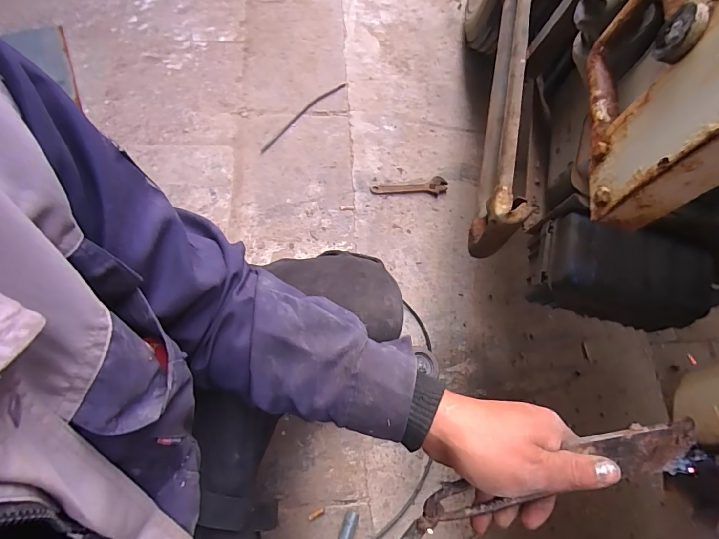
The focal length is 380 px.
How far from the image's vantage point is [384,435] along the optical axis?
32.9cm

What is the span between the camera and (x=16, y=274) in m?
0.17

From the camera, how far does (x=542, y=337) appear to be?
1.08 m

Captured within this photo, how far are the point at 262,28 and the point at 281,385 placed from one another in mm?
1361

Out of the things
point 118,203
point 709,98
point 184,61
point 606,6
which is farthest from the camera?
point 184,61

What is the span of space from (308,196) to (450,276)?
0.44 m

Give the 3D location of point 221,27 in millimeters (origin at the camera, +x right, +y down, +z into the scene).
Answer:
(-460, -808, 1283)

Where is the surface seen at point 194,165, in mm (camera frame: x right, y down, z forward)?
(-452, -286, 1056)

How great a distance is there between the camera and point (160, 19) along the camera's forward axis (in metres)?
1.30

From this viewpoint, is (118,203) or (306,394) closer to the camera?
(118,203)

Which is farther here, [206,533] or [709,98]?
[206,533]

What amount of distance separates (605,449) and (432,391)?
0.14 meters

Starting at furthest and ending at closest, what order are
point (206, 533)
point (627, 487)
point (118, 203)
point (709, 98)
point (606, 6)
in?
point (627, 487), point (606, 6), point (206, 533), point (709, 98), point (118, 203)

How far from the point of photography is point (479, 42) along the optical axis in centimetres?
129.0

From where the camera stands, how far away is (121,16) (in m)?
1.31

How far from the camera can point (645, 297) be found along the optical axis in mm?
546

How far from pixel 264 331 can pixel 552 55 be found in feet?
2.50

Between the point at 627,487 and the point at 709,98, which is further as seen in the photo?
the point at 627,487

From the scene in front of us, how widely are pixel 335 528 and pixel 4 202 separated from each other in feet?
2.67

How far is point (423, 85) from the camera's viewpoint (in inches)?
52.94

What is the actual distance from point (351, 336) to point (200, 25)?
54.45 inches

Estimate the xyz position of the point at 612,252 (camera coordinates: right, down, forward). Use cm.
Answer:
(35.8, -2.4, 54.5)

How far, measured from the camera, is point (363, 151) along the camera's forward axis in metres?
1.13
